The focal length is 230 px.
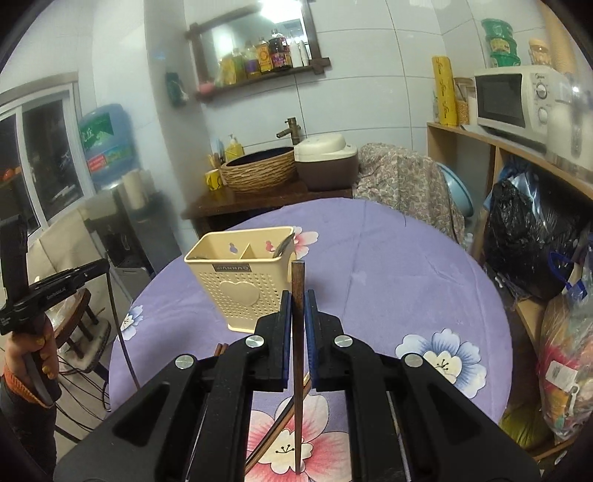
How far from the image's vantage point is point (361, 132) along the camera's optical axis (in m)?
1.10

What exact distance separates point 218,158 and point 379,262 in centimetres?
114.5

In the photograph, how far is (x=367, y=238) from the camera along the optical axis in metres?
0.50

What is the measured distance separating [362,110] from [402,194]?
57.8cm

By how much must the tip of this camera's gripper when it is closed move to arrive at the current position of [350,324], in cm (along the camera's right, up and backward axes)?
(8.0, -9.3, -19.4)

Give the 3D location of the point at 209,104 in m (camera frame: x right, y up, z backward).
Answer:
(-0.518, 0.799, -1.111)

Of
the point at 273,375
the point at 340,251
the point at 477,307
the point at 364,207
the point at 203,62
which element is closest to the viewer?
the point at 273,375

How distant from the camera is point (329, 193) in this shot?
82.5 centimetres

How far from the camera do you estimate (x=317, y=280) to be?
16.68 inches

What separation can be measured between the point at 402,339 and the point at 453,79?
3.757ft

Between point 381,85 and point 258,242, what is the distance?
1134mm

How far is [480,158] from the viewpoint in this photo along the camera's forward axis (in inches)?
30.38

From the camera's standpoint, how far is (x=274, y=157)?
34.03 inches

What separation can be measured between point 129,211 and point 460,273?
3.858ft

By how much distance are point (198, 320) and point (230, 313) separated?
10.3cm

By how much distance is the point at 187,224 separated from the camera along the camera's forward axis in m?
1.09

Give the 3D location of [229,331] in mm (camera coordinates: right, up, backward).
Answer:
(-115, -155, -350)

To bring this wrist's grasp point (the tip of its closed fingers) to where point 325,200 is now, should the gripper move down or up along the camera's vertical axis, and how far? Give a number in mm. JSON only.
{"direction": "up", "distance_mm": 149}

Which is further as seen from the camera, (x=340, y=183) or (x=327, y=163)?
(x=340, y=183)

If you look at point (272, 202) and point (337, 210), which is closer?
point (337, 210)

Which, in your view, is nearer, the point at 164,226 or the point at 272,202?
the point at 272,202

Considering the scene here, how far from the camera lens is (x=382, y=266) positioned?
0.41 meters

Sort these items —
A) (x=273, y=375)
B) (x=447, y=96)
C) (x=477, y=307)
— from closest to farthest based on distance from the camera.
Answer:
(x=273, y=375) < (x=477, y=307) < (x=447, y=96)

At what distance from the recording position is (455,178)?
83.2 centimetres

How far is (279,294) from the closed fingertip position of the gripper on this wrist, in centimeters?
15.2

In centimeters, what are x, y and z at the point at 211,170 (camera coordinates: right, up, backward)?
(-51.6, 41.2, -125.5)

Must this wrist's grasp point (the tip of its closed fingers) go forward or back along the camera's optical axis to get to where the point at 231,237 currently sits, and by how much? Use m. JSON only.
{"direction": "forward", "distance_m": 0.195}
